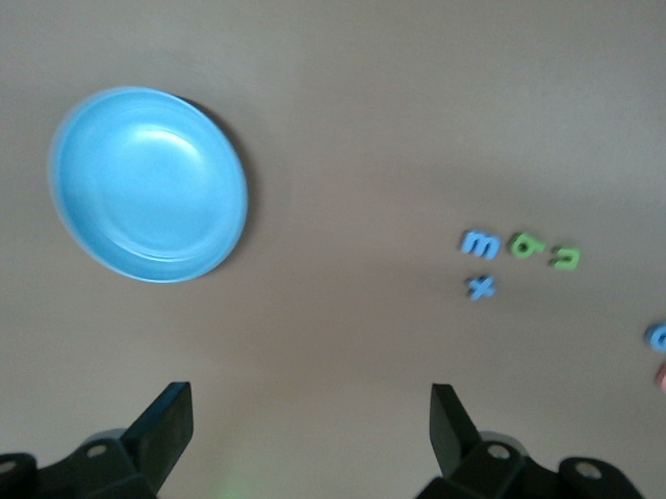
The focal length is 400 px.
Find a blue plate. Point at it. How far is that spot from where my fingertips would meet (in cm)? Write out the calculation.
Where the fingertips would meet: pixel (311, 406), depth ≈ 16.4 cm
Blue plate: pixel (149, 187), depth ≈ 42.9 cm
Forward = object depth - fingertip depth = 42.9 - 16.4 = 26.5 cm
Right of the fingertips ≈ -18.9 cm
Down from the fingertips ≈ -13.3 cm
Total distance = √(forward² + right² + down²) = √(26.5² + (-18.9)² + (-13.3)²) = 35.2 cm
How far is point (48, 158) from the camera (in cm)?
42.8
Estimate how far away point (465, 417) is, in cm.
12.4
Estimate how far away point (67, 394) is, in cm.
52.5
